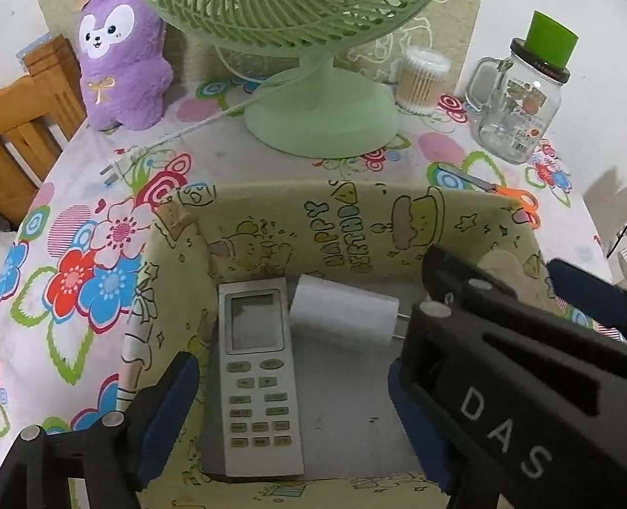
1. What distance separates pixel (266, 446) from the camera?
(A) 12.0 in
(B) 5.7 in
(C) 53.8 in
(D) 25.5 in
B
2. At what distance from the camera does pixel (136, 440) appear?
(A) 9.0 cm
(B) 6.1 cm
B
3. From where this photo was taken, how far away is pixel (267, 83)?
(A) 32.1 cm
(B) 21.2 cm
A
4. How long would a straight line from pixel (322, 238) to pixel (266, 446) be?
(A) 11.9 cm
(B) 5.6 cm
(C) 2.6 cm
A
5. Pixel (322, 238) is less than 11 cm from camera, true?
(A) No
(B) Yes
A
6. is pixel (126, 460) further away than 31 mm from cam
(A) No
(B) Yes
B
